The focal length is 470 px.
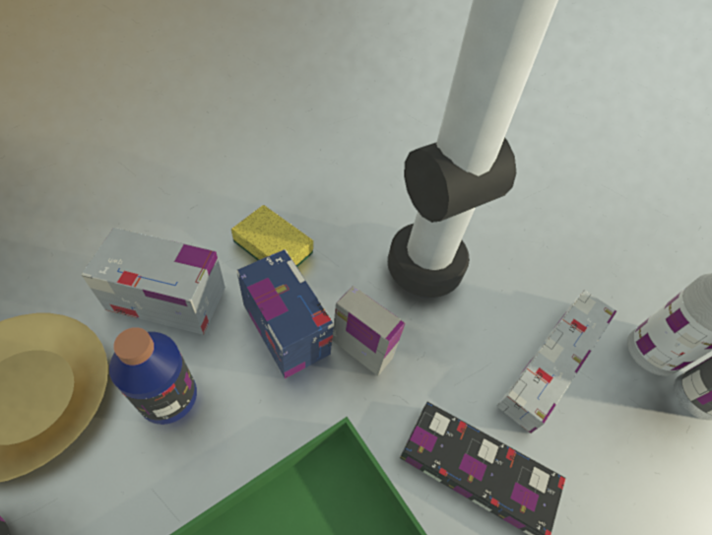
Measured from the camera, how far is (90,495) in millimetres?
452

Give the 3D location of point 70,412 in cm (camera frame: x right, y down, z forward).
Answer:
(-29.8, 15.1, 48.6)

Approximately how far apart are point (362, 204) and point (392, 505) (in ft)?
1.32

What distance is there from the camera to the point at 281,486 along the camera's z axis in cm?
47.0

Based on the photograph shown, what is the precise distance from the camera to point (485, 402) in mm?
543

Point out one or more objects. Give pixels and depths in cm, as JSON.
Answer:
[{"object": "bottle", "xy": [153, 375], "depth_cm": 42.0}, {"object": "box", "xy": [366, 330], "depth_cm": 49.1}]

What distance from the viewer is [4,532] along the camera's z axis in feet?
1.36

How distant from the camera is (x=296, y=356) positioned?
505 millimetres

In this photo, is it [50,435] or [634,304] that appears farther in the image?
[634,304]

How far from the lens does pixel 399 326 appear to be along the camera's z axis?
486 millimetres

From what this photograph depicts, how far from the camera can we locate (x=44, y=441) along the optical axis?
465mm

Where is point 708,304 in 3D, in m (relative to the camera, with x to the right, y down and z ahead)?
(0.356, 0.038, 0.487)

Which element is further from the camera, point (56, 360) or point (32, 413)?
point (56, 360)

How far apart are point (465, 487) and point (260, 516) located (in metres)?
0.20

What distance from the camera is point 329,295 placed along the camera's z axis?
605 mm

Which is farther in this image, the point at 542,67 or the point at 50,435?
the point at 542,67

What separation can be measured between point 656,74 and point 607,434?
2.612 feet

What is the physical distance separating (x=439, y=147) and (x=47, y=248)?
513mm
